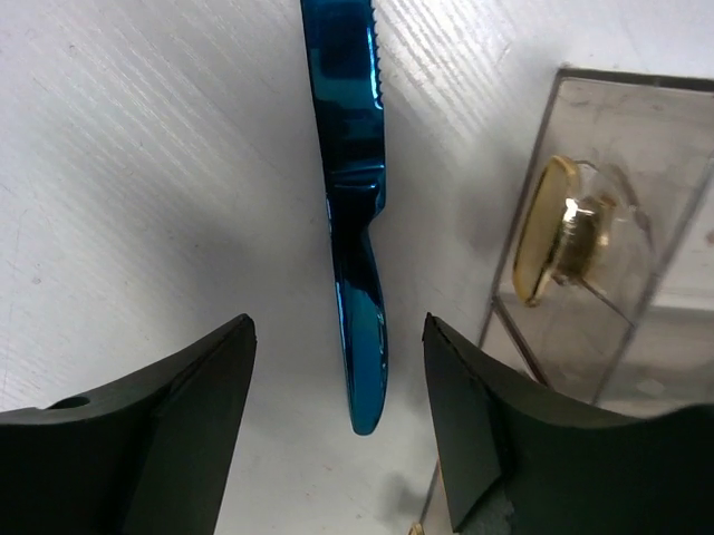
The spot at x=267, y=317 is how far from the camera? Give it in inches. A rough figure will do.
6 inches

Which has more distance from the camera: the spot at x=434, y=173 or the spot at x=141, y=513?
the spot at x=434, y=173

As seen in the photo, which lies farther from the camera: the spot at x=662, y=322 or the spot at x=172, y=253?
the spot at x=662, y=322

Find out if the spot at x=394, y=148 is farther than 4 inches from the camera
yes

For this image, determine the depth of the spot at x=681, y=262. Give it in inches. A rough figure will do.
6 inches

